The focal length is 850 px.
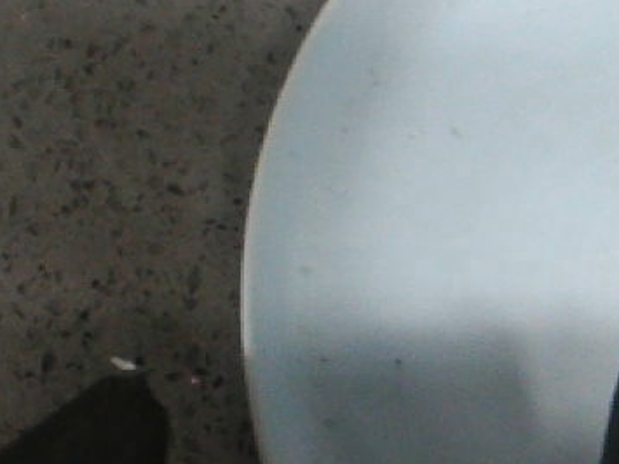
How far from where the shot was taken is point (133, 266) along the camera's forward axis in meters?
0.15

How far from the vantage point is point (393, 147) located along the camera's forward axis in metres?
0.15

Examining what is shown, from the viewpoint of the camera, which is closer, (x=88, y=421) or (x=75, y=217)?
(x=88, y=421)

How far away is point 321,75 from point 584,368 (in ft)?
0.24

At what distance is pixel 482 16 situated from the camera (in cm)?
16.3

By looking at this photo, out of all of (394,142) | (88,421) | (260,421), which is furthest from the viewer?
(394,142)

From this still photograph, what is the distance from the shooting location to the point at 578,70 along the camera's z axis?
0.17 meters

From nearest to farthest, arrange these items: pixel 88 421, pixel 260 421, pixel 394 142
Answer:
pixel 88 421
pixel 260 421
pixel 394 142

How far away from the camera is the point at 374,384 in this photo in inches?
5.89

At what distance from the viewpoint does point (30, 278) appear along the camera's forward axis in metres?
0.15

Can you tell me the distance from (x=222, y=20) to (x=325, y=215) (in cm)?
4.6

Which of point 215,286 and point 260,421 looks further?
point 215,286

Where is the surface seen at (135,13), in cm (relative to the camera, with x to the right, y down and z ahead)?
(-3.2, -4.1, 16.5)

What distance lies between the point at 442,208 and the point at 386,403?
0.04m

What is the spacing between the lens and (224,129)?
0.531ft

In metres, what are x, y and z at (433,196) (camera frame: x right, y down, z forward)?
(0.023, -0.007, 0.159)

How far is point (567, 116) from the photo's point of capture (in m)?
0.17

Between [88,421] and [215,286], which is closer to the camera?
[88,421]

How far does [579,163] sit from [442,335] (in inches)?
1.78

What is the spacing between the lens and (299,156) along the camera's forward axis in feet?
0.47

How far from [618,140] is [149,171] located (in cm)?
9.2

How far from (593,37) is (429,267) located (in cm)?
6.0

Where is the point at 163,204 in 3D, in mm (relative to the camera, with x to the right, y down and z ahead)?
(-26, -5, 158)
